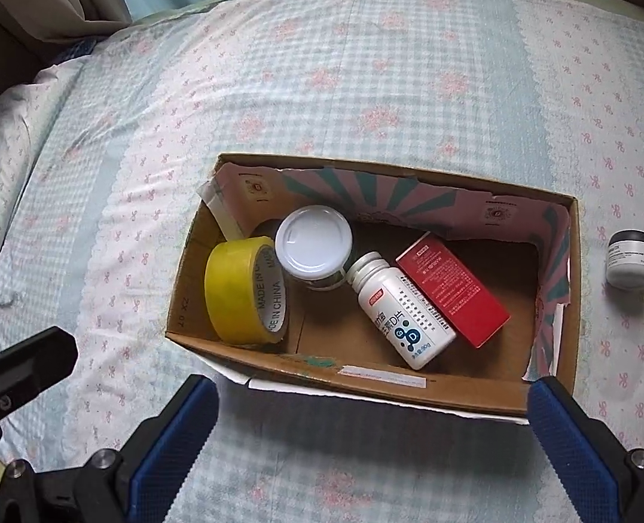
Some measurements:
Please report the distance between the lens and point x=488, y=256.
Somewhere near 32.3 centimeters.
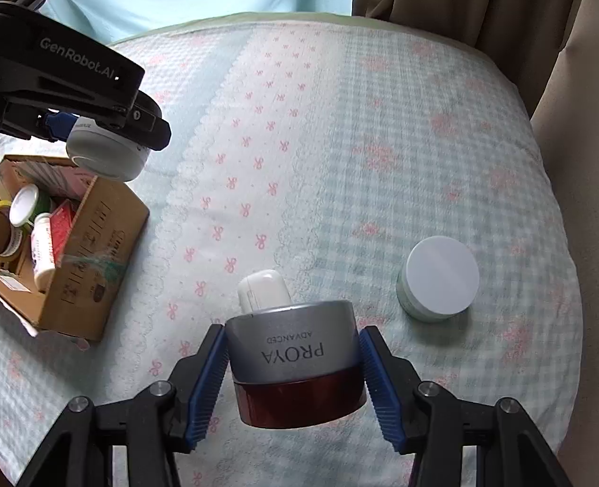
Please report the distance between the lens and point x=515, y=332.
Somewhere near 22.0 centimeters.
